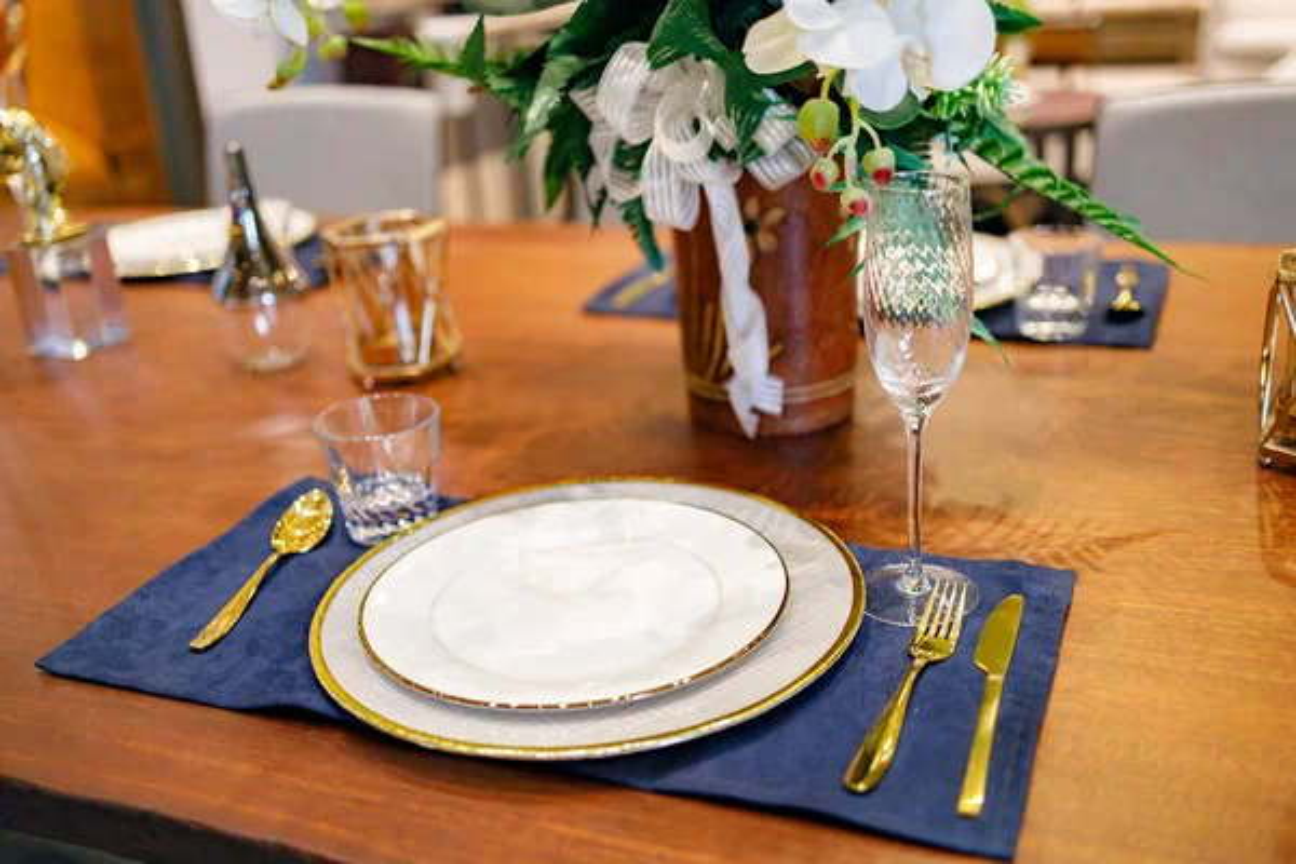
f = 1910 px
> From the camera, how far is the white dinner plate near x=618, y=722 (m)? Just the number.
0.902
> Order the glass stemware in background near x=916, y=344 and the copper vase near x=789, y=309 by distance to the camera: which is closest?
glass stemware in background
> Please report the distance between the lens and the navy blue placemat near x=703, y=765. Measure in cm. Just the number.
88.2
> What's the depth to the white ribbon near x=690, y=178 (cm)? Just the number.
113.4
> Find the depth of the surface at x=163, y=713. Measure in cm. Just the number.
96.7
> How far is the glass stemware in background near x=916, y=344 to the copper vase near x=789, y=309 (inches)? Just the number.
8.9
